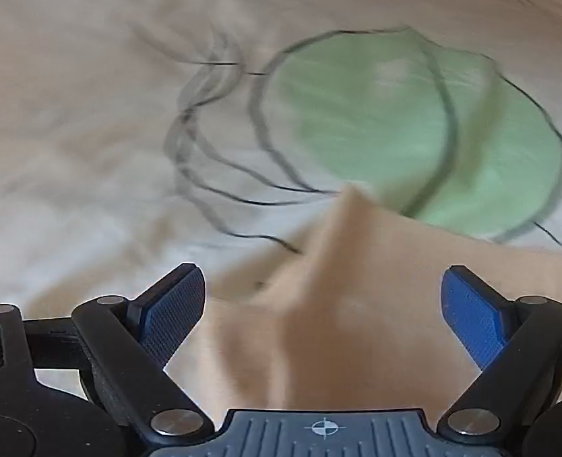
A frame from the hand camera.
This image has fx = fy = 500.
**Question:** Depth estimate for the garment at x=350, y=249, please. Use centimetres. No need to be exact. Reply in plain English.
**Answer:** The garment at x=350, y=249 appears at a camera distance of 22 centimeters.

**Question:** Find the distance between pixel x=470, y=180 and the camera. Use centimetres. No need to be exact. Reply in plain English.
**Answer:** Looking through the camera, pixel x=470, y=180 is about 30 centimeters away.

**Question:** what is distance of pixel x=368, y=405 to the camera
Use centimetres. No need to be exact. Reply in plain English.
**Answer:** From where the picture was taken, pixel x=368, y=405 is about 18 centimeters away.

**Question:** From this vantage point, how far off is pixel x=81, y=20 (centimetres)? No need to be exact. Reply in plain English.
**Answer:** From the lens, pixel x=81, y=20 is about 33 centimeters away.

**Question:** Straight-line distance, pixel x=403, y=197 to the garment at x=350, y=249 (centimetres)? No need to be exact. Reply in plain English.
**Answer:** The real-world distance between pixel x=403, y=197 and the garment at x=350, y=249 is approximately 7 centimeters.

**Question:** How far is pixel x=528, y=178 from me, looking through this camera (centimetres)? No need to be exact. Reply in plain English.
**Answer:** Looking through the camera, pixel x=528, y=178 is about 31 centimeters away.

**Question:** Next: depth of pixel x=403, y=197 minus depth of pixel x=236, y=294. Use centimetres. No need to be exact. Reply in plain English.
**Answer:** Pixel x=403, y=197 is more remote from the camera than pixel x=236, y=294 by 7 centimeters.

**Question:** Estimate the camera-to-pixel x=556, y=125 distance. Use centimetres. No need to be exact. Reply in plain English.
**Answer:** The z-distance from the camera to pixel x=556, y=125 is 37 centimeters.

